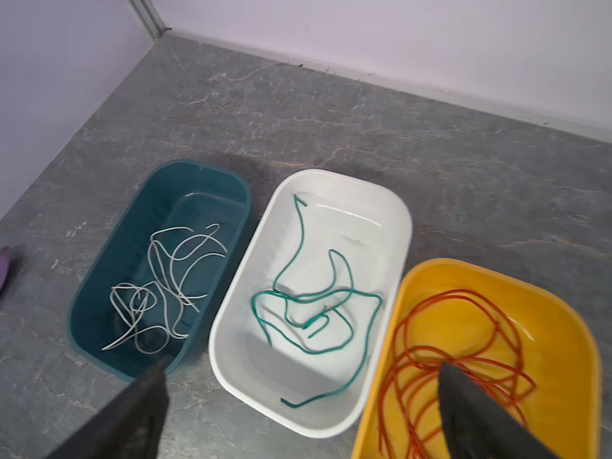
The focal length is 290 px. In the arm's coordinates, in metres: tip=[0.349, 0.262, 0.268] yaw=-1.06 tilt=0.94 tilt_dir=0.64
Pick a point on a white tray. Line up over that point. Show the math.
White tray: pixel (355, 215)
Spot straight below the gripper: (338, 374)
Gap right in the image: about 0.034 m
Gap up in the image: about 0.176 m
Image right, in the arm's axes = (cos(yaw), sin(yaw)) = (cos(-1.06), sin(-1.06)) = (0.489, -0.872)
Image up, in the arm's axes = (-sin(yaw), cos(yaw)) = (0.872, 0.489)
Move = gap right * image right + gap up * image up = 0.034 * (0.489, -0.872) + 0.176 * (0.872, 0.489) = (0.170, 0.056) m
New position = tip + move = (0.349, 0.262) + (0.170, 0.056) = (0.519, 0.318) m
Length of the move = sqrt(0.170^2 + 0.056^2) = 0.179 m
Lined up before the move (within 0.02 m)? 0.179 >= 0.02, so no
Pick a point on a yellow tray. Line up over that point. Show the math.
Yellow tray: pixel (560, 352)
Spot straight below the gripper: (338, 374)
Gap right in the image: about 0.206 m
Gap up in the image: about 0.015 m
Image right, in the arm's axes = (cos(yaw), sin(yaw)) = (cos(-1.06), sin(-1.06)) = (0.489, -0.872)
Image up, in the arm's axes = (-sin(yaw), cos(yaw)) = (0.872, 0.489)
Move = gap right * image right + gap up * image up = 0.206 * (0.489, -0.872) + 0.015 * (0.872, 0.489) = (0.114, -0.172) m
New position = tip + move = (0.349, 0.262) + (0.114, -0.172) = (0.463, 0.090) m
Length of the move = sqrt(0.114^2 + (-0.172)^2) = 0.206 m
Lined up before the move (within 0.02 m)? 0.206 >= 0.02, so no
